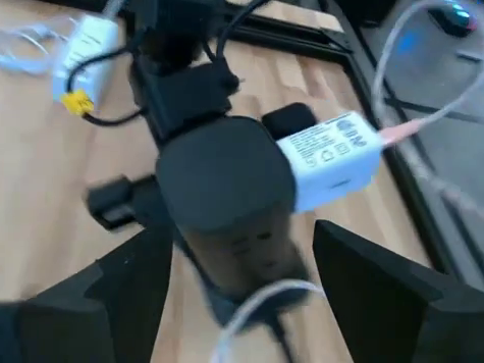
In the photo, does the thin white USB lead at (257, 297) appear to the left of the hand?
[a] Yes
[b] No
b
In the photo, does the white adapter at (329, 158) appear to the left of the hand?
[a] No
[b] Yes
a
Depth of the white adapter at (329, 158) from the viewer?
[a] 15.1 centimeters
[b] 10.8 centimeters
a
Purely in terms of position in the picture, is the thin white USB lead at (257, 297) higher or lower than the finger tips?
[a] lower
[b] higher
a
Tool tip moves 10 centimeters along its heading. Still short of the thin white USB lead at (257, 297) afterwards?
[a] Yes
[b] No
b
